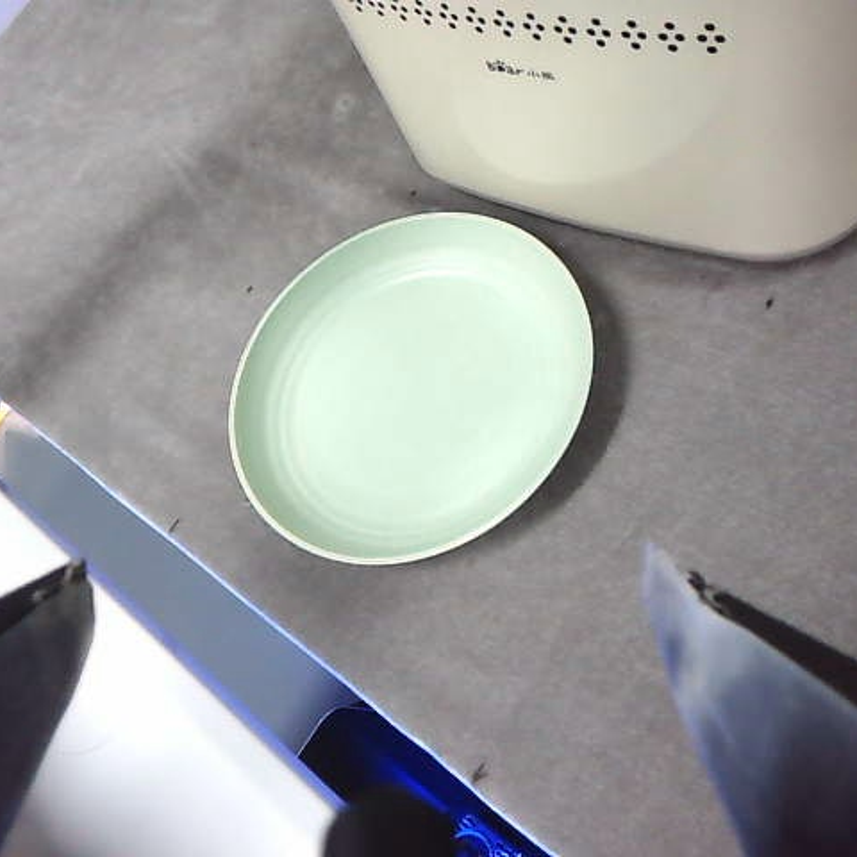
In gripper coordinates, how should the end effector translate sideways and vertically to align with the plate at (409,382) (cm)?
right: 1.8, down: 6.2
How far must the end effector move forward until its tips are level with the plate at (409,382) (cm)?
29.4
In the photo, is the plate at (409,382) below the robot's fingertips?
no
